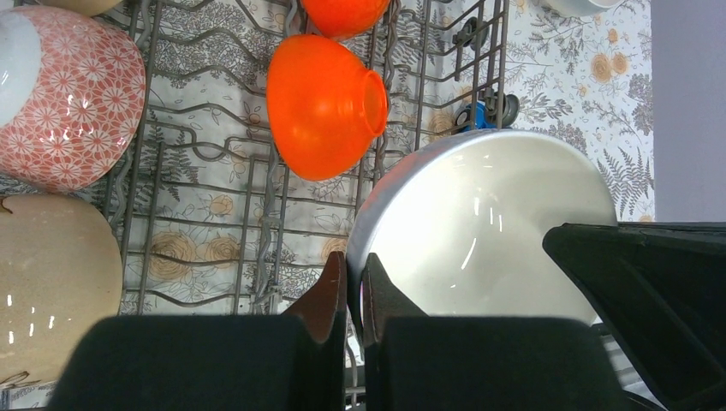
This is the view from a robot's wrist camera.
Moving forward 10 centimetres along where it's aimed, does the hand stay short of the orange bowl at 326,93? True or false?
True
Moving forward 20 centimetres along where it's aimed, does the hand stay short of the pink bowl at 71,63? True or false?
False
Moving forward 2 centimetres along where it's aimed, does the hand stay short of the white bowl at 460,213? True or false?
True
Moving forward 3 centimetres along where it's aimed, does the hand stay short of the beige bowl at 62,273? True or false?
False
